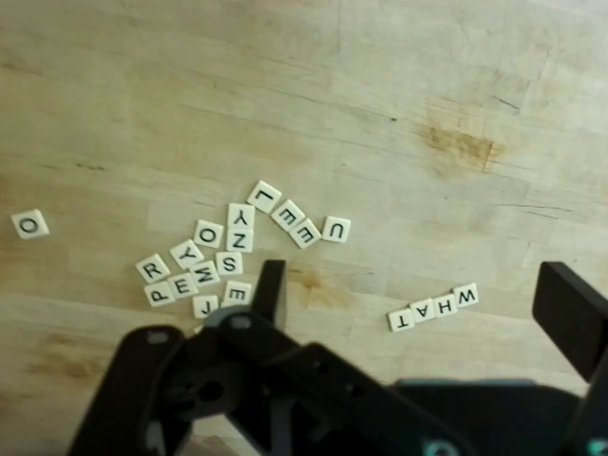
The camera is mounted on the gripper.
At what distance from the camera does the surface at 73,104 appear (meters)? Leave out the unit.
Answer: 0.310
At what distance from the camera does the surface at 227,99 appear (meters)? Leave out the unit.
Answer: 0.314
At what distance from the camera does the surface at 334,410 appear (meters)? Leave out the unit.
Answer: 0.080
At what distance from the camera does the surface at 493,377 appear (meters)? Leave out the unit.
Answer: 0.416
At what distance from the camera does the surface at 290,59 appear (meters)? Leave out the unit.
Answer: 0.308
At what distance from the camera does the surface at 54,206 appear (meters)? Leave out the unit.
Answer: 0.334
